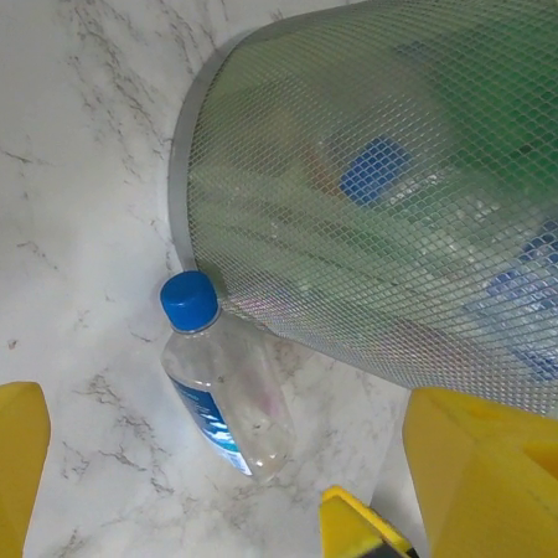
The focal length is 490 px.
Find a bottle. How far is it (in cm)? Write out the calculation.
Location: (221, 391)
Edge pixels: (182, 400), (267, 350)
Span in the image = √((267 - 182)² + (400 - 350)²) = 99 px
Actual span ≈ 6.1 cm
Depth = focal length · actual span / span in the image = 490 · 6.1 / 99 = 30.2 cm
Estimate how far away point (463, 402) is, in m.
0.083
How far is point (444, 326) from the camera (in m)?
0.194
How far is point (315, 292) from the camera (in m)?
0.236
